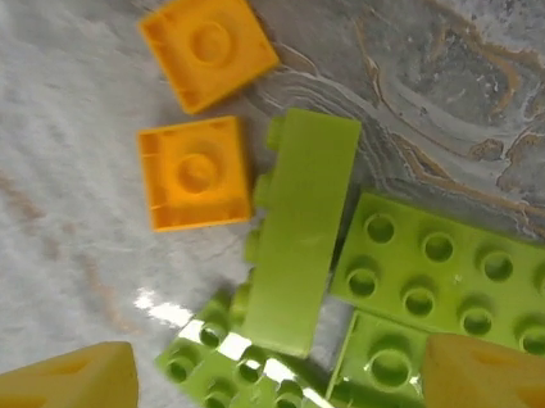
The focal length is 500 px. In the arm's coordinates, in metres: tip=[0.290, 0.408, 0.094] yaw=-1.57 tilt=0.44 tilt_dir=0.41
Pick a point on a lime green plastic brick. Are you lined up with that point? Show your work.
Lime green plastic brick: at (300, 229)
Spot straight below the gripper: (304, 300)
Gap right in the image ≈ 0.000 m
Gap up in the image ≈ 0.018 m
Image right, in the arm's axes = (cos(yaw), sin(yaw)) = (cos(-1.57), sin(-1.57)) = (0.001, -1.000)
Image up, in the arm's axes = (-sin(yaw), cos(yaw)) = (1.000, 0.001)
Move = gap right · image right + gap up · image up = 0.000 · (0.001, -1.000) + 0.018 · (1.000, 0.001) = (0.018, 0.000) m
New position = tip + move = (0.290, 0.408) + (0.018, 0.000) = (0.308, 0.408) m
Distance to move = √(0.018² + 0.000²) = 0.018 m
Lined up (within 0.02 m)? 0.018 < 0.02, so yes
